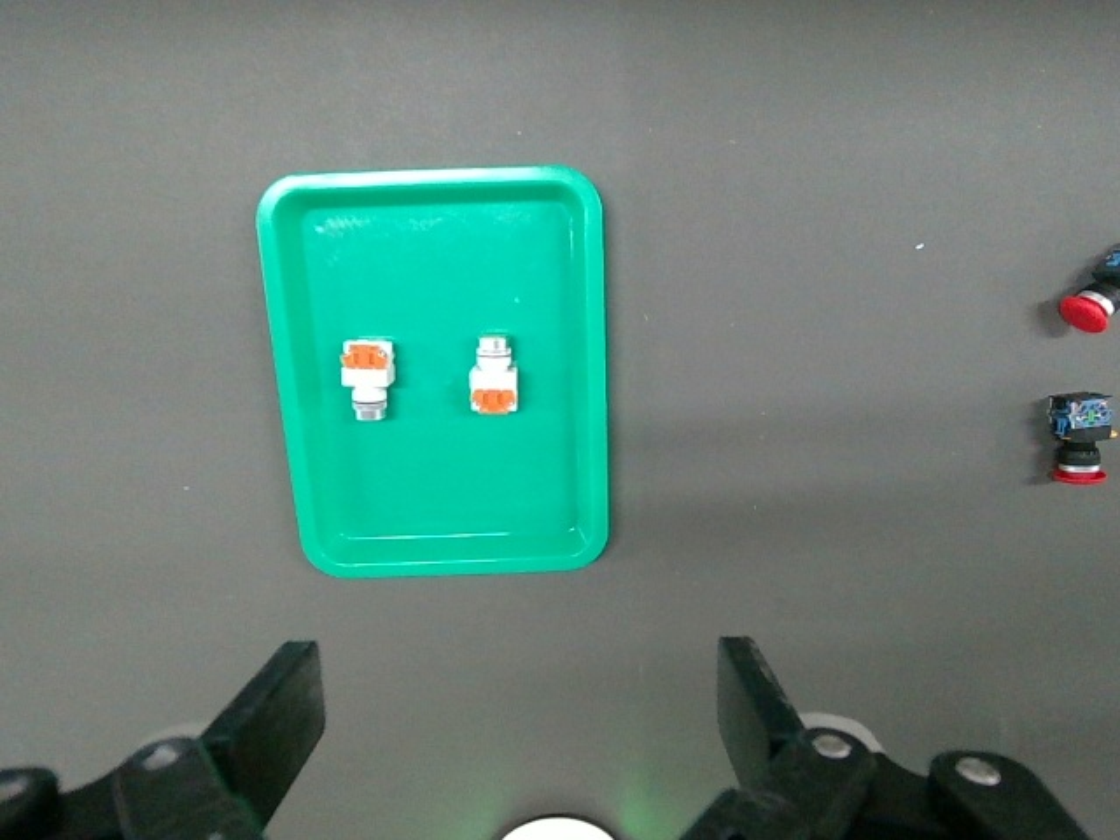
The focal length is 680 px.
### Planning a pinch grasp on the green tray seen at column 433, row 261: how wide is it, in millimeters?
Maybe 263 millimeters.

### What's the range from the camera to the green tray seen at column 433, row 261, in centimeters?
About 55.0 centimeters from the camera.

